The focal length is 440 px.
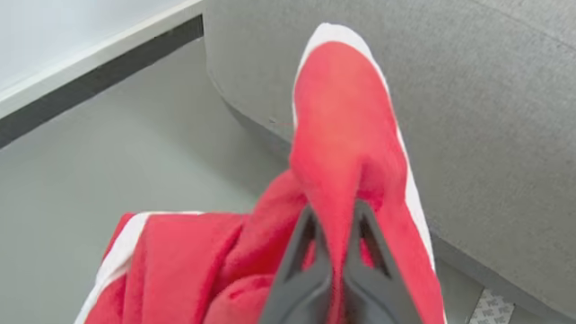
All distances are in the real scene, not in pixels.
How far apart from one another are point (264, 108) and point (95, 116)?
1.159 ft

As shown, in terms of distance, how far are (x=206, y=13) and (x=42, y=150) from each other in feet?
1.129

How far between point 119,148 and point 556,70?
57.1 cm

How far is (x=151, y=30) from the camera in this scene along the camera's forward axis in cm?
71.0

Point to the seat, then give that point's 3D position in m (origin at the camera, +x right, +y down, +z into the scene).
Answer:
(515, 61), at (0.172, -0.076, 0.317)

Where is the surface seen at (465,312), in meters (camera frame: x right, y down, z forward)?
(0.217, 0.184, 0.506)

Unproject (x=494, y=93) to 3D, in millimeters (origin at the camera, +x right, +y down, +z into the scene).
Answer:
(159, -53, 323)

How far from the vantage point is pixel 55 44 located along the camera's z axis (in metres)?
0.595

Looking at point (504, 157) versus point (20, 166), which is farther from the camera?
point (20, 166)

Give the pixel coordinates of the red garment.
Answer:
[344,131]

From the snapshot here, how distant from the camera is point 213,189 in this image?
24.49 inches

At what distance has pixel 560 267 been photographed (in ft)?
1.138

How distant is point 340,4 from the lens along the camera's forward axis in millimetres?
373

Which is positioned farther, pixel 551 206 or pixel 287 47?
pixel 287 47

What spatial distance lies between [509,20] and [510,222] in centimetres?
16.5

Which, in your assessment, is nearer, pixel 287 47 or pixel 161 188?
pixel 287 47

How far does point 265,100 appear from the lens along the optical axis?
18.43 inches

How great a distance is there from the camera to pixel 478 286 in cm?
52.4

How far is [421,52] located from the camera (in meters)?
0.345
